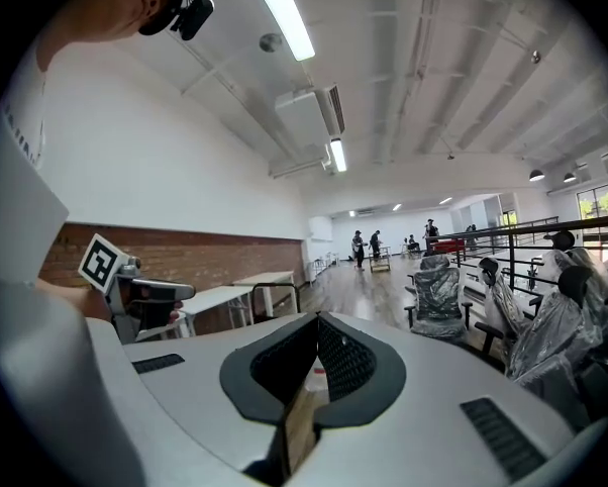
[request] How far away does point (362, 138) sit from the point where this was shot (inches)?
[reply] 112.4
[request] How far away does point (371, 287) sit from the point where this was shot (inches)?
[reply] 131.4
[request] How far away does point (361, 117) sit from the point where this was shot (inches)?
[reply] 88.2
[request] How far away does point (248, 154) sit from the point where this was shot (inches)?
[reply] 96.1
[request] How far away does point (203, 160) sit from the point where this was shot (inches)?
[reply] 61.8
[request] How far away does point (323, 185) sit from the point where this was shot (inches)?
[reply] 174.8
